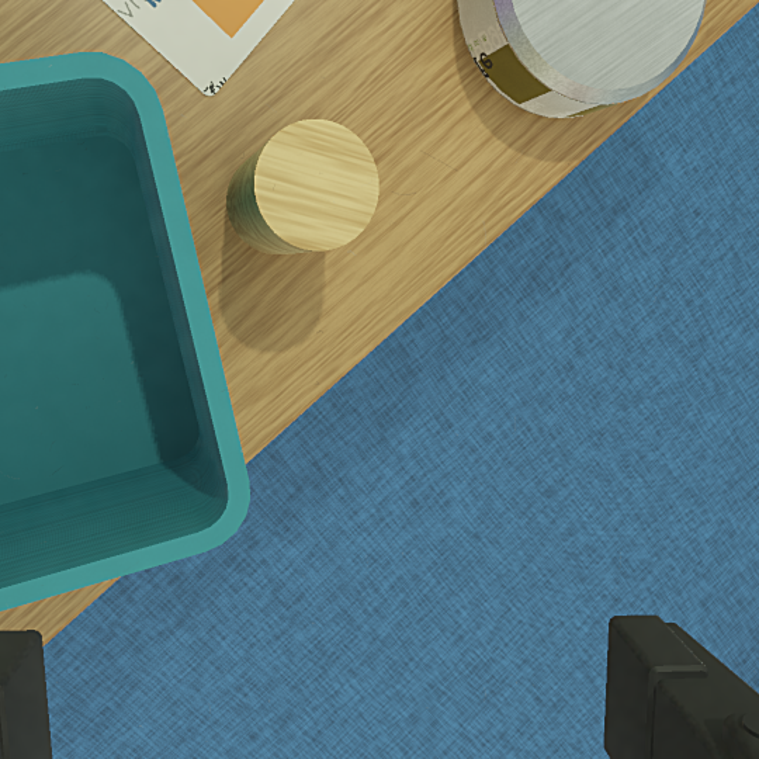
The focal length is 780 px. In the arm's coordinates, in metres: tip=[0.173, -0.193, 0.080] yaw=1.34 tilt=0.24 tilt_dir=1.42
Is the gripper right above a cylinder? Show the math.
Cylinder: at (304, 190)
Where the gripper would land: (237, 503)
Error right in the picture ≈ 0.025 m
Error up in the picture ≈ 0.083 m
Picture right, in the arm's axes = (cos(yaw), sin(yaw)) = (cos(1.34), sin(1.34)) = (0.229, 0.973)
Picture up, in the arm's axes = (-sin(yaw), cos(yaw)) = (-0.973, 0.229)
Move = error right * picture right + error up * picture up = 0.025 * (0.229, 0.973) + 0.083 * (-0.973, 0.229) = (-0.075, 0.043) m
Goal = tip + move = (0.173, -0.193) + (-0.075, 0.043) = (0.098, -0.150) m
Distance to move = sqrt((-0.075)^2 + 0.043^2) = 0.086 m
Lined up (within 0.02 m)? 0.086 >= 0.02, so no
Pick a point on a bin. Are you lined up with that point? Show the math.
Bin: at (10, 347)
Where the gripper would land: (237, 503)
Error right in the picture ≈ -0.064 m
Error up in the picture ≈ 0.036 m
Picture right, in the arm's axes = (cos(yaw), sin(yaw)) = (cos(1.34), sin(1.34)) = (0.229, 0.973)
Picture up, in the arm's axes = (-sin(yaw), cos(yaw)) = (-0.973, 0.229)
Move = error right * picture right + error up * picture up = -0.064 * (0.229, 0.973) + 0.036 * (-0.973, 0.229) = (-0.050, -0.054) m
Goal = tip + move = (0.173, -0.193) + (-0.050, -0.054) = (0.123, -0.247) m
Distance to move = sqrt((-0.050)^2 + (-0.054)^2) = 0.074 m
Lined up (within 0.02 m)? 0.074 >= 0.02, so no
